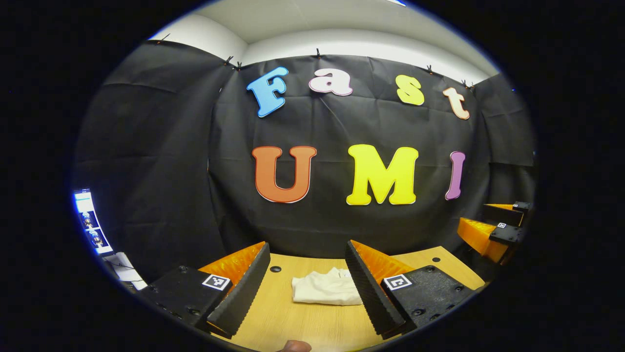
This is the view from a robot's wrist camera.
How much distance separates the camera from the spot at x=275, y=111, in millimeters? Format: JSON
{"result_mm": 426}
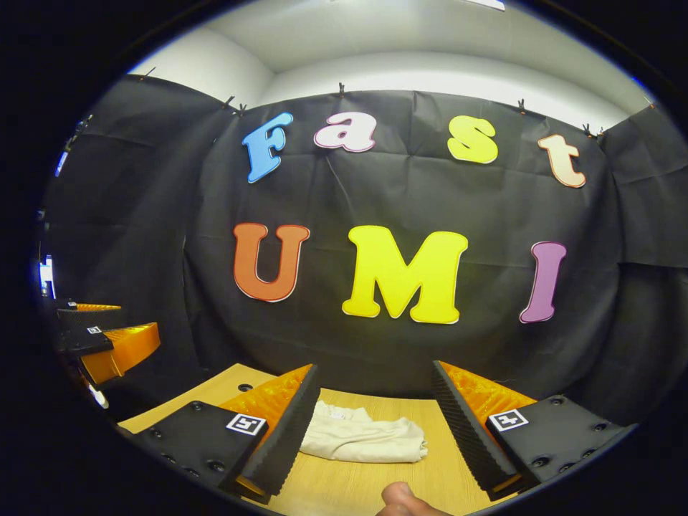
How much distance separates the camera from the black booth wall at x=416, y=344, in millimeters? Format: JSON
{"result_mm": 637}
